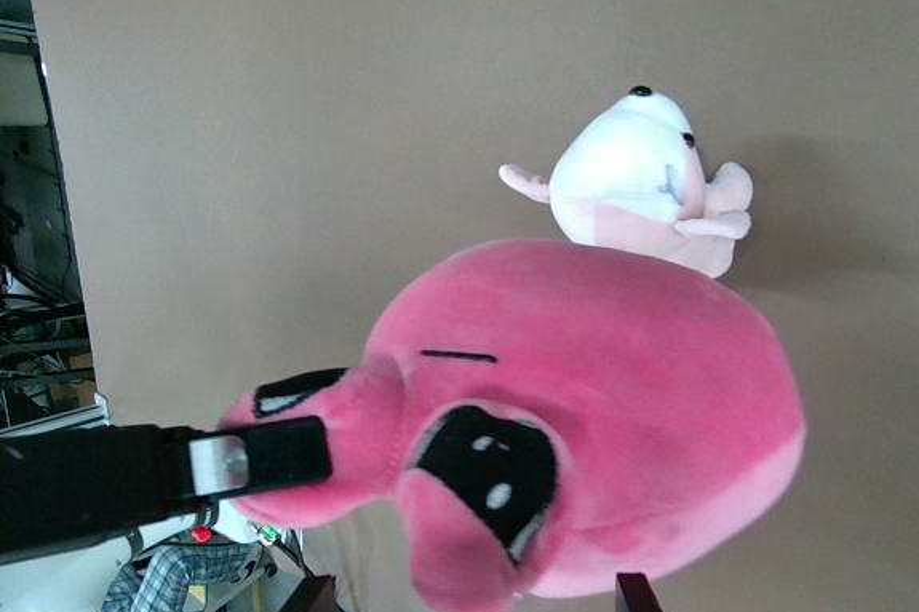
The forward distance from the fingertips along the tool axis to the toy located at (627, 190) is 24.3 centimetres.
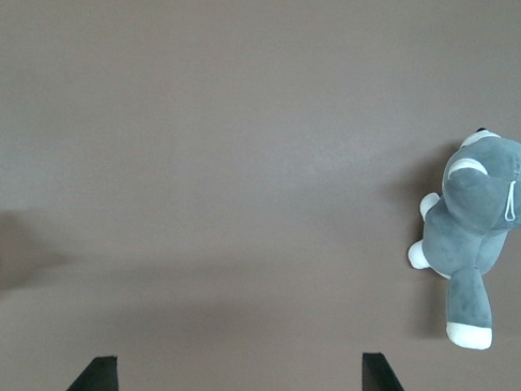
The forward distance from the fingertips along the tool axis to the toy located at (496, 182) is 30.3 centimetres.
